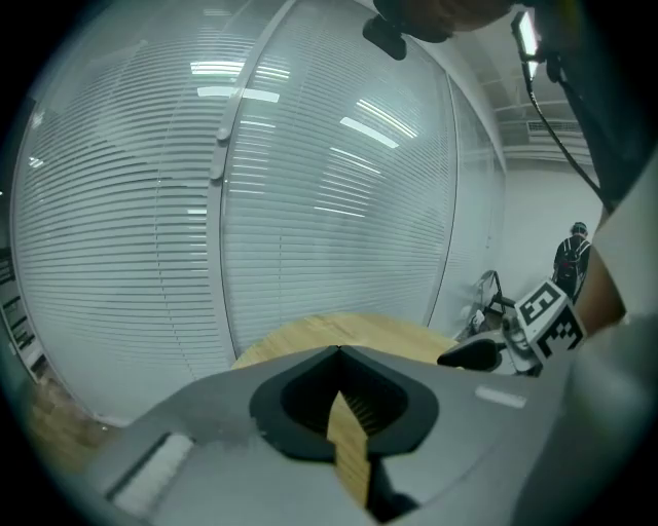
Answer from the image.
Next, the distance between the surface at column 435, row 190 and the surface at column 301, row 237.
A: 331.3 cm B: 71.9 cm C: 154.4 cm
B

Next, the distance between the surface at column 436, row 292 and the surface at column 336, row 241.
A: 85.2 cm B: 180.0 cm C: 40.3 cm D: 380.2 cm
A

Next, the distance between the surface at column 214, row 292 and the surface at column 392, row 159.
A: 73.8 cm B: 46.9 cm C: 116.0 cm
A

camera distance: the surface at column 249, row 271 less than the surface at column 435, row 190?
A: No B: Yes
B

